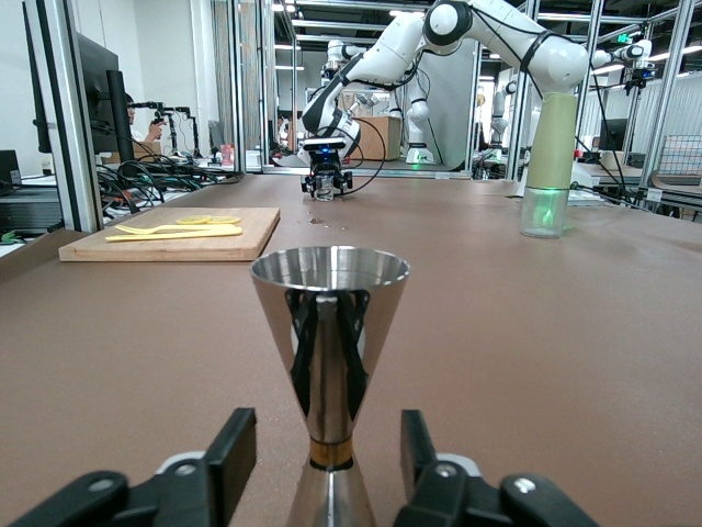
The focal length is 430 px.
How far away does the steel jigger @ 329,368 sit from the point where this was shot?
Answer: 122 millimeters.
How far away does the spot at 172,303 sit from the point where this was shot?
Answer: 401 millimeters.
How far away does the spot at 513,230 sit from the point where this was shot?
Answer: 791 millimeters.
